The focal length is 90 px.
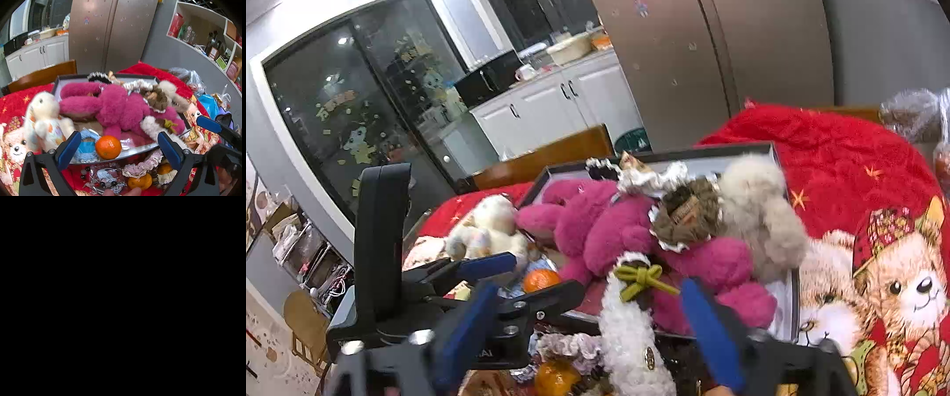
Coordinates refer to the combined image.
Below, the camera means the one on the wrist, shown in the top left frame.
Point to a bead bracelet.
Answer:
(100, 181)

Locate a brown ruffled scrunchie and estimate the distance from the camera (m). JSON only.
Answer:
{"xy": [157, 98], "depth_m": 0.189}

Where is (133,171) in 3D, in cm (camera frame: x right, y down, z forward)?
(2.0, 9.9, 10.9)

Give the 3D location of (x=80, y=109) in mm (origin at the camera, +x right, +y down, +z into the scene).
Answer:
(-60, 8, 136)

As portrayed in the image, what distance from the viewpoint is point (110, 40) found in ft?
2.727

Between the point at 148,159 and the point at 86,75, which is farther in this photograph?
the point at 86,75

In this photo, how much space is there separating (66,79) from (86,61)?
34.10 inches

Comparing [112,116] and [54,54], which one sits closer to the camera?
[112,116]

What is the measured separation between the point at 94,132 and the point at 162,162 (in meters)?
0.136

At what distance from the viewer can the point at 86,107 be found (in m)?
0.138

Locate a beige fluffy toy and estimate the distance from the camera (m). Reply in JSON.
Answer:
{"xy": [171, 90], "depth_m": 0.202}

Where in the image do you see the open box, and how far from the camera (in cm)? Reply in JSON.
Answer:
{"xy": [136, 151], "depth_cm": 13.5}

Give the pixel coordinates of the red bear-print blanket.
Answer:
(13, 99)

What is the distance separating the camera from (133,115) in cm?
15.0

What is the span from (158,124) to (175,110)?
77 mm

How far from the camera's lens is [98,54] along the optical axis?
0.922m

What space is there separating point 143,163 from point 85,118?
121 millimetres

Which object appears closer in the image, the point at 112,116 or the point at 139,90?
the point at 112,116

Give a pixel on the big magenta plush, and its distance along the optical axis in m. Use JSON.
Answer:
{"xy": [118, 105], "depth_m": 0.149}

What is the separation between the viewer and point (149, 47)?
978 millimetres

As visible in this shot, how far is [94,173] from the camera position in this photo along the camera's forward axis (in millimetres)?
120

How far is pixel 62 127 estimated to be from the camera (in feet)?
0.364

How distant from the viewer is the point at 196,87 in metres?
0.375
